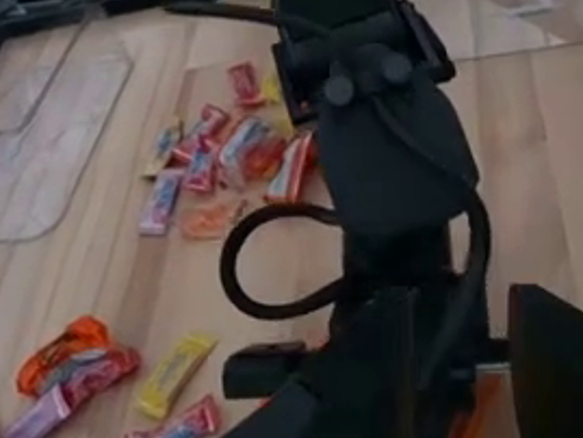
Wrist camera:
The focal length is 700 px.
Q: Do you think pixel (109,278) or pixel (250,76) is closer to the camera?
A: The nearer one is pixel (109,278).
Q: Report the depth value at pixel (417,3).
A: It's about 64.3cm away.
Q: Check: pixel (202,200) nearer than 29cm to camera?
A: no
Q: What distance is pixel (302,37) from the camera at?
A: About 34.7cm.
